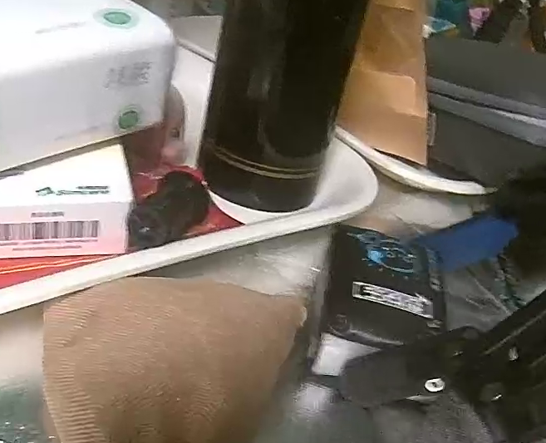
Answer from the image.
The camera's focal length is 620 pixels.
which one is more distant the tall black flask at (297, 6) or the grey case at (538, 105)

The grey case is further.

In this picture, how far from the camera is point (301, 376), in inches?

I'd say 8.6in.

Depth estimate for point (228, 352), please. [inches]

6.7in.

